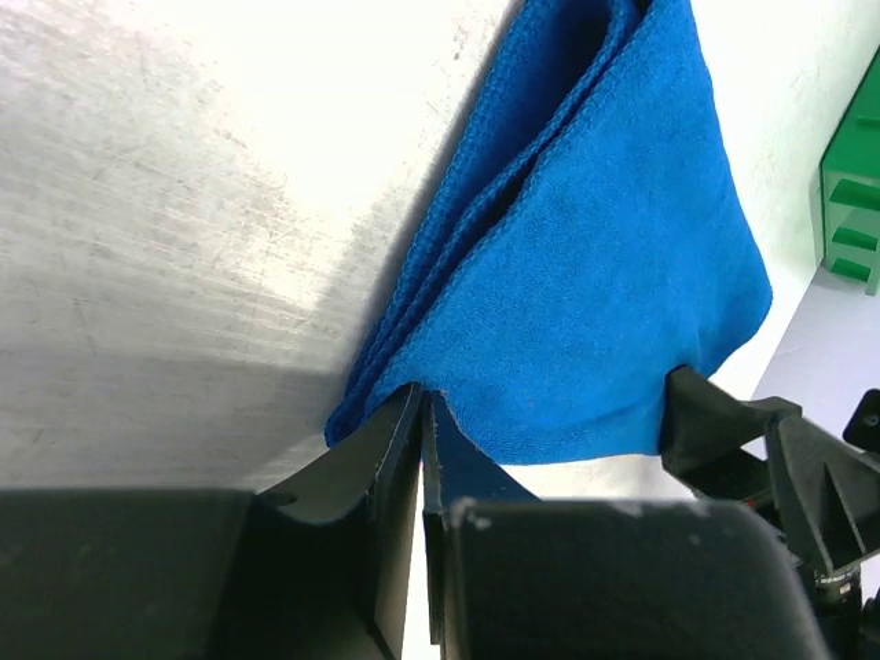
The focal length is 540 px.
how far ahead along the gripper direction is the blue towel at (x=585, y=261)
About 2.3 in.
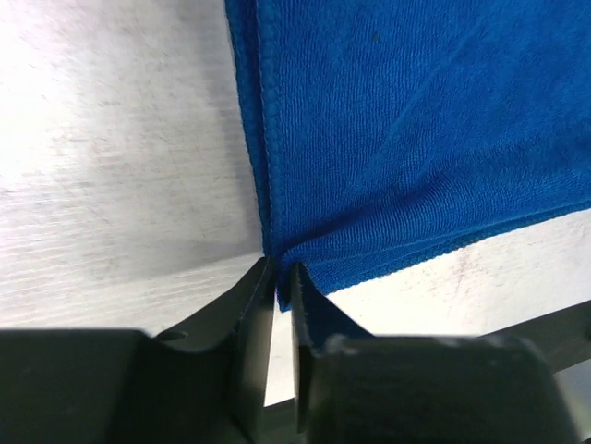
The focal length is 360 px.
how far ahead along the gripper direction is the blue towel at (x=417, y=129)
About 1.7 in.
